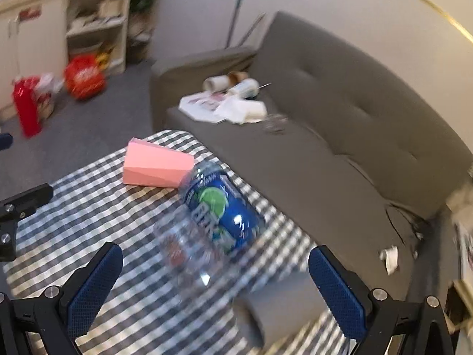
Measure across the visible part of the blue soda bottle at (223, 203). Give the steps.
Real span ≈ 6.4 cm
Edges: (198, 224), (239, 191)
Span in the image = √((239 − 198)² + (224 − 191)²) = 53 px
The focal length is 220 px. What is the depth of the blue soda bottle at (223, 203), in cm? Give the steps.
Depth = focal length × real span / span in the image = 220 × 6.4 / 53 = 26.6 cm
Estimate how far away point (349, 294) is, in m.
0.065
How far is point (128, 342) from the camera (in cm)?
18.7
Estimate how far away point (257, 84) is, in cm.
103.1
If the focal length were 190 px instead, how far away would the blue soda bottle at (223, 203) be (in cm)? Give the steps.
Depth = focal length × real span / span in the image = 190 × 6.4 / 53 = 22.9 cm
